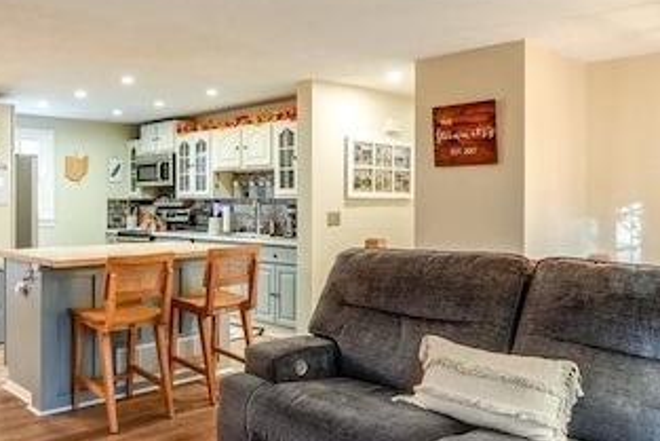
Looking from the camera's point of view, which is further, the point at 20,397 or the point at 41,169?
the point at 41,169

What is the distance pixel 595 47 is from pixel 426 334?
110 inches

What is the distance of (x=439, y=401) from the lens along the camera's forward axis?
8.36 feet

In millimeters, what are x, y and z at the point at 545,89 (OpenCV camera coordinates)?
(1394, -874, 4587)

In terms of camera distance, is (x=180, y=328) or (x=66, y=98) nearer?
(x=180, y=328)

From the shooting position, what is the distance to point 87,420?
3.53 metres

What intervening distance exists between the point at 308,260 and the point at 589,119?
7.95 ft

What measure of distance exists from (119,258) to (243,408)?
115 centimetres

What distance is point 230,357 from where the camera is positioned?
446 cm

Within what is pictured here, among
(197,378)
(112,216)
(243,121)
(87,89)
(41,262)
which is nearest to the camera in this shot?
(41,262)

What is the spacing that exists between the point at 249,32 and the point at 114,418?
241cm

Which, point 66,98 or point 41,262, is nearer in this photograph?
point 41,262

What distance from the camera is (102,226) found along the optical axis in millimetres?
7910

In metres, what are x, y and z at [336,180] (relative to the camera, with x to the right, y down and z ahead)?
(0.02, -0.36, 5.82)

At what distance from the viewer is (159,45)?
13.4 ft

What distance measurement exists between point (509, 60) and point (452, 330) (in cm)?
227

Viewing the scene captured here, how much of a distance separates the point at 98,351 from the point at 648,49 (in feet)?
13.9

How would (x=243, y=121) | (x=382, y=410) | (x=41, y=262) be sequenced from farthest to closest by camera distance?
(x=243, y=121), (x=41, y=262), (x=382, y=410)

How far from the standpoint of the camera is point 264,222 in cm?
714

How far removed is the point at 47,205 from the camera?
289 inches

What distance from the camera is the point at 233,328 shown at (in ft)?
20.0

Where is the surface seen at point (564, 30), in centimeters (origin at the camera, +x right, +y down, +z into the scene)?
(137, -115, 416)

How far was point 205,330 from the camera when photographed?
13.1 ft
